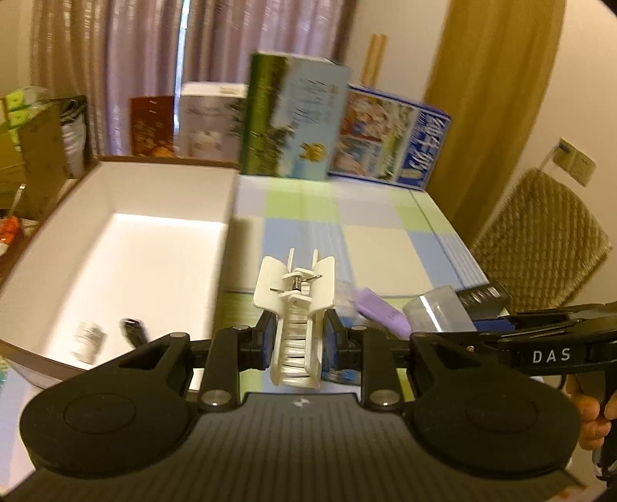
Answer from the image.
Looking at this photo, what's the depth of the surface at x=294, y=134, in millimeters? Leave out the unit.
572
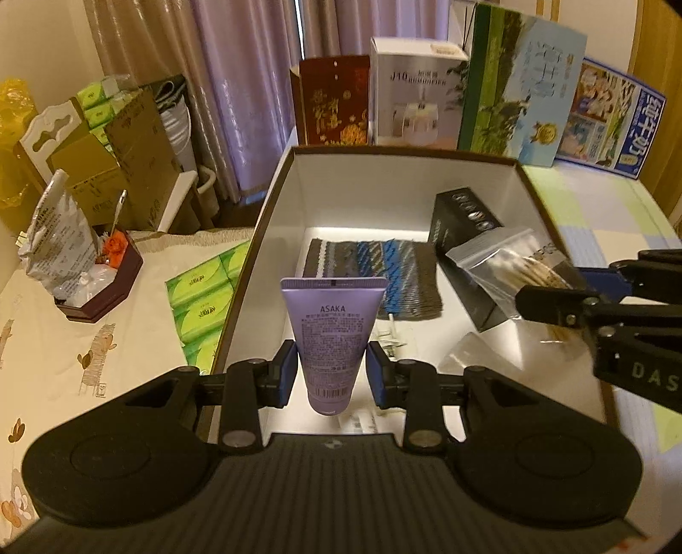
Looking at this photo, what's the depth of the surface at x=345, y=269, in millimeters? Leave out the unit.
322
